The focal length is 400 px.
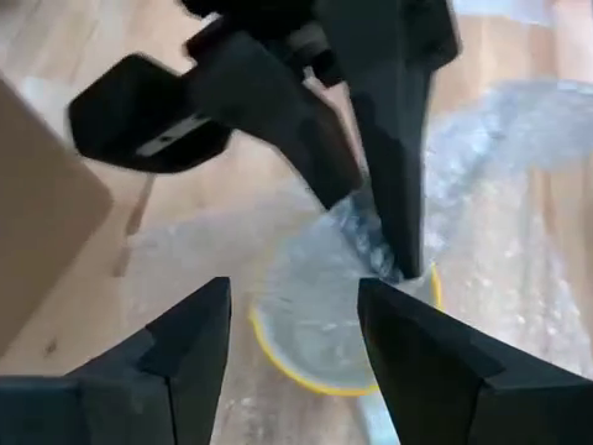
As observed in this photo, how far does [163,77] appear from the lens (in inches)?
5.68

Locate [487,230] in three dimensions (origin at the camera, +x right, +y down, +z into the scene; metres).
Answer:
(0.140, 0.006, 0.306)

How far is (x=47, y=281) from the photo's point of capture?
0.30 m

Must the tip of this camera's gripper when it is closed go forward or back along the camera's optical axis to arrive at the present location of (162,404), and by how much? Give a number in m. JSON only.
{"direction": "back", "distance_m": 0.057}

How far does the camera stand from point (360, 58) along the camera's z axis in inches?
4.23

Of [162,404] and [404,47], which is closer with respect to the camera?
[162,404]

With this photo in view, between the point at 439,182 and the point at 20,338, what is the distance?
31.5 centimetres

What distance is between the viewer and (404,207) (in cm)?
10.9

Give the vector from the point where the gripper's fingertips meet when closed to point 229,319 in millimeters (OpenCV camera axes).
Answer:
(-18, 4, -10)

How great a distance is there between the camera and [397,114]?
10.7 centimetres

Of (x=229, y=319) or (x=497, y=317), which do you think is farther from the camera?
(x=497, y=317)

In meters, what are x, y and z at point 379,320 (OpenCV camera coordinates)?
(0.019, 0.023, 0.094)

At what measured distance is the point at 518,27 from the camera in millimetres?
391

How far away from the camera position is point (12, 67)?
15.99 inches

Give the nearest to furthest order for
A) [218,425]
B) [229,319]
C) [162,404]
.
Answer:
[162,404]
[229,319]
[218,425]

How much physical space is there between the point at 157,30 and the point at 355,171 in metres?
0.39

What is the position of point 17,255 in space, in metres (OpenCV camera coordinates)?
(-0.195, 0.023, 0.262)

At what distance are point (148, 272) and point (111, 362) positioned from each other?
0.26 metres

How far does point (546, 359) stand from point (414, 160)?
0.741 feet

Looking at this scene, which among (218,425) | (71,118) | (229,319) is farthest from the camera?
(218,425)

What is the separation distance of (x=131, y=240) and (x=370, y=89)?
0.862 ft

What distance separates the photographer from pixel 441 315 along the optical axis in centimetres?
8.3

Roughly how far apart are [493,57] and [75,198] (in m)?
0.38

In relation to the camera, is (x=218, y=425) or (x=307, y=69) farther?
(x=218, y=425)

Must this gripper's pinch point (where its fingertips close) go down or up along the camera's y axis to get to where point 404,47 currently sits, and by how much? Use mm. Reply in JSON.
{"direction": "up", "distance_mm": 67}

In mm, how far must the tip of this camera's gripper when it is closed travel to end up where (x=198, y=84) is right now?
72

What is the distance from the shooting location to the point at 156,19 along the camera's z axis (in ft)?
1.39
